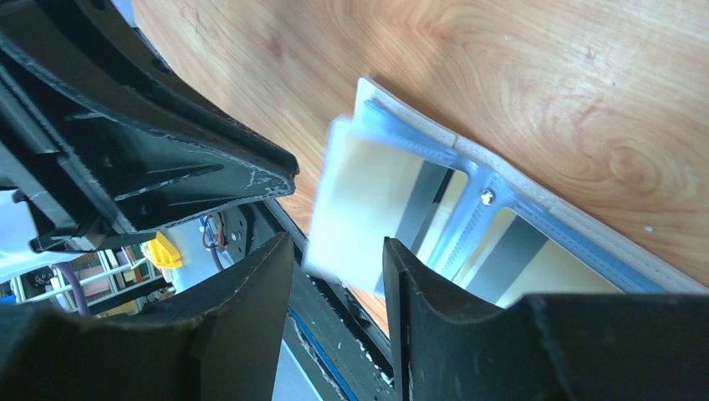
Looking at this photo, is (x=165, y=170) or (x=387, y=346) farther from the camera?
(x=387, y=346)

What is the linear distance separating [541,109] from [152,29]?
1.521ft

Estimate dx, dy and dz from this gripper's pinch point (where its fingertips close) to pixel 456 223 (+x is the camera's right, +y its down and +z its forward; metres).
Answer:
(0.051, -0.007, 0.002)

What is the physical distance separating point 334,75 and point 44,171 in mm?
138

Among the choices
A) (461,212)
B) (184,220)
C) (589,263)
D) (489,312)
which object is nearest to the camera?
(489,312)

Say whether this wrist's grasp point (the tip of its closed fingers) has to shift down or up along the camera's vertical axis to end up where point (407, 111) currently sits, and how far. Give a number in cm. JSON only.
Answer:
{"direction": "up", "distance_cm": 5.6}

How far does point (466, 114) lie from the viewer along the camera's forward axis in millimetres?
141

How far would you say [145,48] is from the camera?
0.538ft

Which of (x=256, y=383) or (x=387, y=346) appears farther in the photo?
(x=387, y=346)

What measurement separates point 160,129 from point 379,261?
4.34 inches

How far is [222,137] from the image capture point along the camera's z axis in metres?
0.169

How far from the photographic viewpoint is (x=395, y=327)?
9.7 cm

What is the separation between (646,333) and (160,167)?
0.588 ft

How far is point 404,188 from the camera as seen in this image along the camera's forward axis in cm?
15.4

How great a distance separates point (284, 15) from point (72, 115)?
0.422 feet

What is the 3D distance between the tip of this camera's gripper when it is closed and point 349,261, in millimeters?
27

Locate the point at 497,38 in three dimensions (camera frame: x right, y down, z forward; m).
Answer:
(0.051, -0.055, 0.123)

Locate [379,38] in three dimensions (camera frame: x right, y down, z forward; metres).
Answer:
(0.013, -0.073, 0.163)

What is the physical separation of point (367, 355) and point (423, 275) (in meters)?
0.185

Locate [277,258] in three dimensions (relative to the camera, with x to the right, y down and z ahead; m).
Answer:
(-0.023, 0.019, 0.114)

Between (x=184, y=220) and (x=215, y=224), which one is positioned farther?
(x=215, y=224)

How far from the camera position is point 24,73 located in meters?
0.123

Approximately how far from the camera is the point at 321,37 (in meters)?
0.194

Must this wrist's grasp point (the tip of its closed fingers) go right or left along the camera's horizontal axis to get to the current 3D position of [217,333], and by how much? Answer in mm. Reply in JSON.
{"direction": "left", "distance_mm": 18}

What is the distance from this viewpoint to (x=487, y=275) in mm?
150

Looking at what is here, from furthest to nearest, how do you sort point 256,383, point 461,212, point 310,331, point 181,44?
point 181,44, point 310,331, point 461,212, point 256,383

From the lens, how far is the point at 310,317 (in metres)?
0.309
